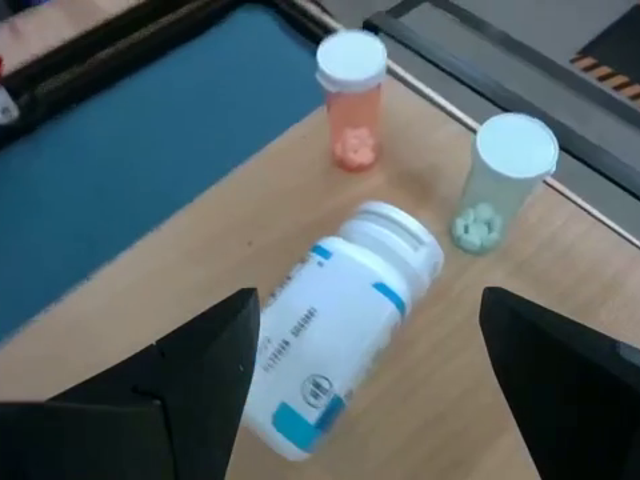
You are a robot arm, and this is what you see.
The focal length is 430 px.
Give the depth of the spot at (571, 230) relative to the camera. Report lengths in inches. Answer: It's 7.5 in away.
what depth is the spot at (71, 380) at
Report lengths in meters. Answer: It's about 0.179 m away.
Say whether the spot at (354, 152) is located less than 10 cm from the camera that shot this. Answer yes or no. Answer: No
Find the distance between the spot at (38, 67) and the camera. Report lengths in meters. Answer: That's 0.455 m.
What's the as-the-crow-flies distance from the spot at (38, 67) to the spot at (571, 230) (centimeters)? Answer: approx 51.2 cm
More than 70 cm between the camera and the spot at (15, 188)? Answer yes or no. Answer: No
